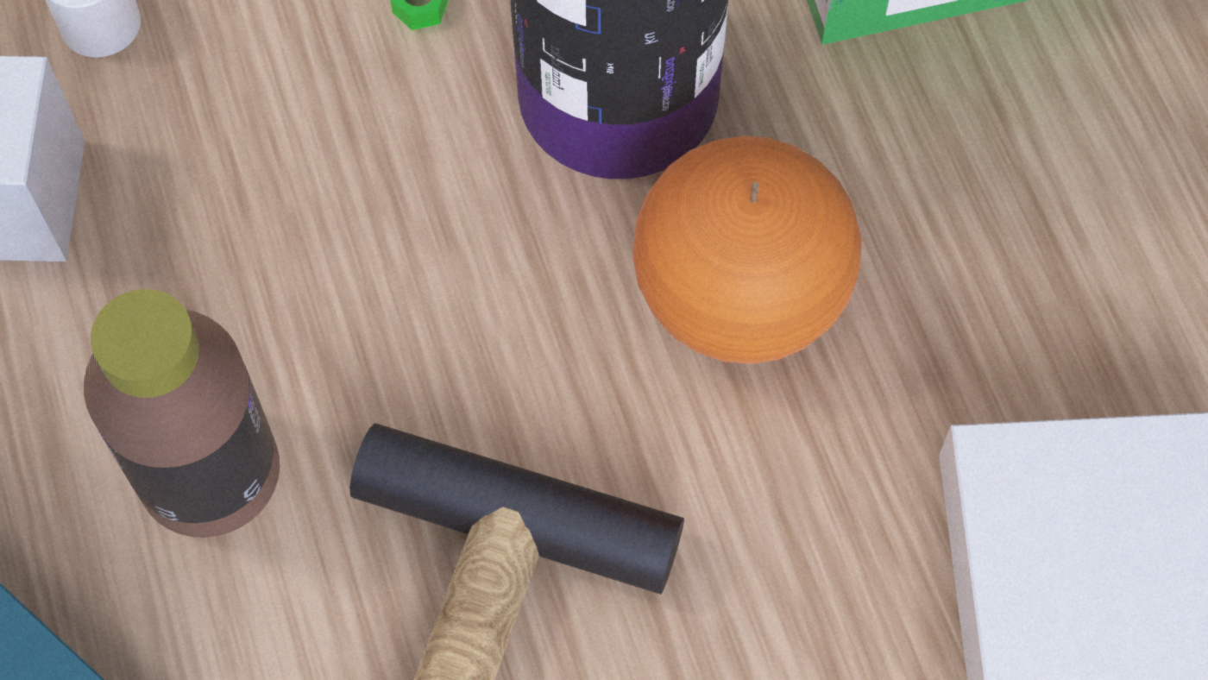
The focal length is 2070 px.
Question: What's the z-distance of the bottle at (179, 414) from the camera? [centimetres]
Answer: 63.1

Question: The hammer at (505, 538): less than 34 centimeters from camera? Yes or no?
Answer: no

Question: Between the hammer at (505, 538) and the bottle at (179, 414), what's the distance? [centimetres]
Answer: 11.7

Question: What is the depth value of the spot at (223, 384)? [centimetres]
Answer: 64.0

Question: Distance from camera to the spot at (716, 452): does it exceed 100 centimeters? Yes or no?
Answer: no

